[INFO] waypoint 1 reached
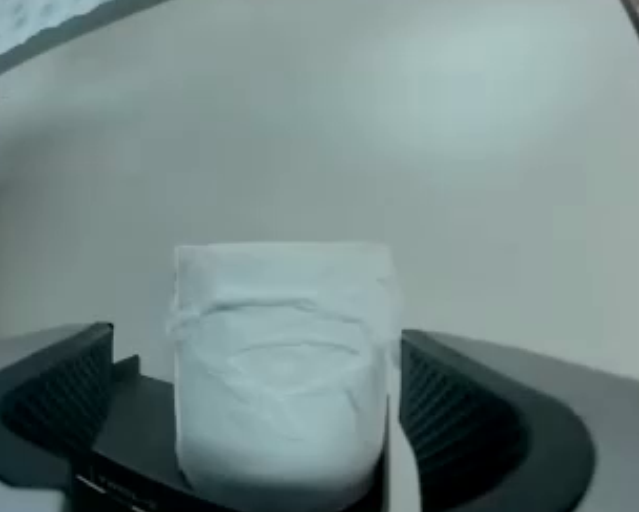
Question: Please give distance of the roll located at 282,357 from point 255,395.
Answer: ~13 mm

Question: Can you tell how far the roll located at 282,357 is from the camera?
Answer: ~92 mm

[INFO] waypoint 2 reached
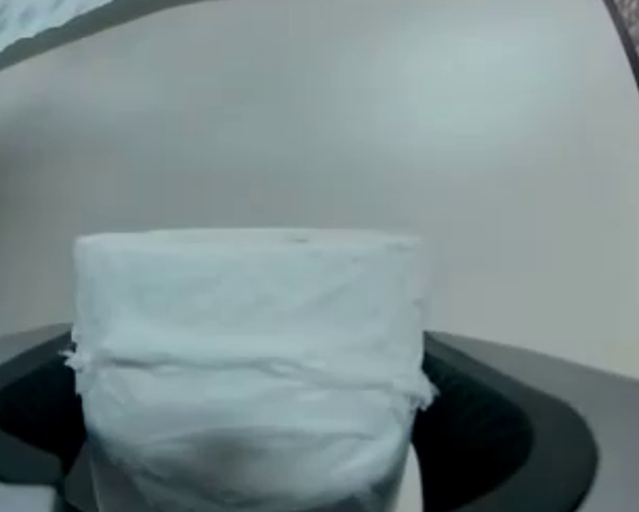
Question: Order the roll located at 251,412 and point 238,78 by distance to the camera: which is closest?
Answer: the roll located at 251,412

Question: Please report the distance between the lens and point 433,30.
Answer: ~189 mm

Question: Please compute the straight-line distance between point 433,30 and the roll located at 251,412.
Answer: ~247 mm

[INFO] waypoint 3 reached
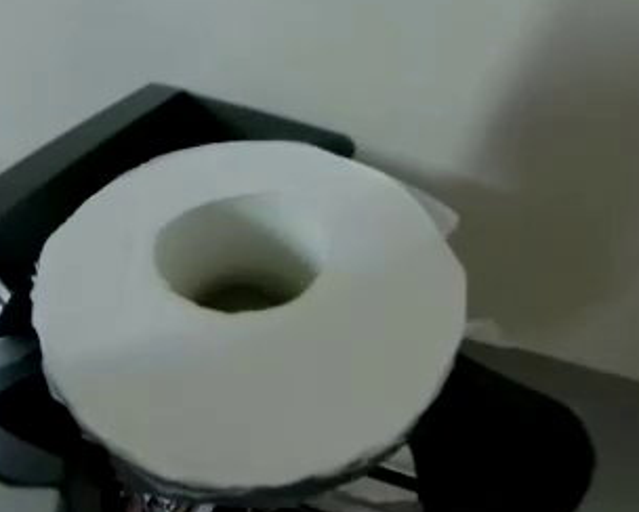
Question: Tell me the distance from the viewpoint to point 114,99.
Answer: ~128 mm

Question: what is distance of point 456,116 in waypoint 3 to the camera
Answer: ~105 mm

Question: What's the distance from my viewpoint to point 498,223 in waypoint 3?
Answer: ~138 mm

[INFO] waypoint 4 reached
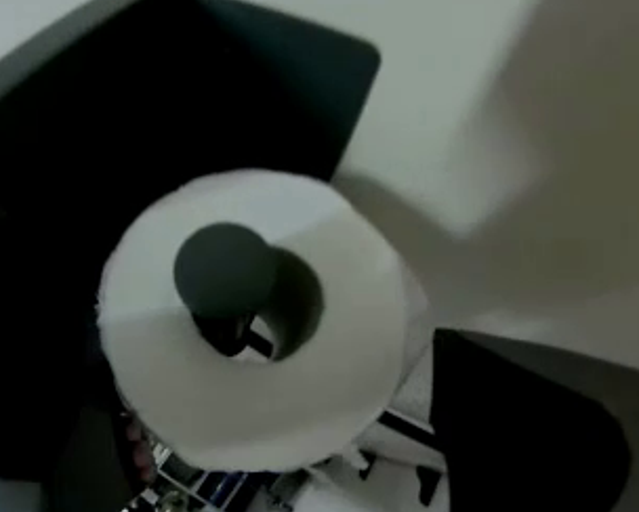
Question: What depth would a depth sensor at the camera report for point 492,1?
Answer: ~70 mm

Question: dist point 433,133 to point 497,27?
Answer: ~50 mm

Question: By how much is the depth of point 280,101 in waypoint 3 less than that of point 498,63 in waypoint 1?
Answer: 69 mm

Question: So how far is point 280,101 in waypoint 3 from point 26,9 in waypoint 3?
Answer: ~162 mm

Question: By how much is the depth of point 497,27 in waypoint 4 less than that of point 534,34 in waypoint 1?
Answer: 105 mm

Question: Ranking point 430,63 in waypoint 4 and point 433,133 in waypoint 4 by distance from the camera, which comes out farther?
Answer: point 433,133 in waypoint 4

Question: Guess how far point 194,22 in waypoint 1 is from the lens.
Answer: ~229 mm

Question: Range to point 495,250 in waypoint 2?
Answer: ~184 mm

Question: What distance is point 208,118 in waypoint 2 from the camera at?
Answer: ~211 mm

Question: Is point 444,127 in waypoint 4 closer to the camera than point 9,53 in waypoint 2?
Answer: yes

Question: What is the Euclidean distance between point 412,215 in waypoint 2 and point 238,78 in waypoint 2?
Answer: ~160 mm

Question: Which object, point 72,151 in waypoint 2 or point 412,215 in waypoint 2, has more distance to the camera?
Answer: point 72,151 in waypoint 2

